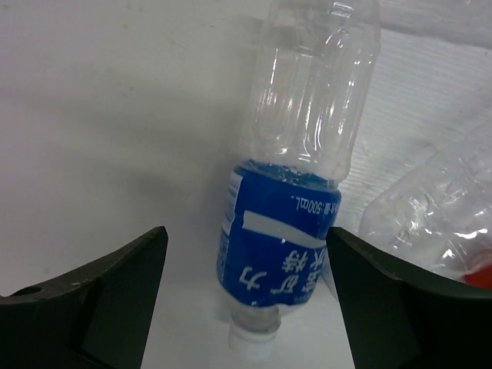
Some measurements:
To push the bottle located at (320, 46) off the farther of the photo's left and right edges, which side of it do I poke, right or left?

Right

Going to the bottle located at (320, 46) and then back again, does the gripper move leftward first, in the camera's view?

No

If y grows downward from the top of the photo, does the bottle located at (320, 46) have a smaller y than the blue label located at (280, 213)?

Yes

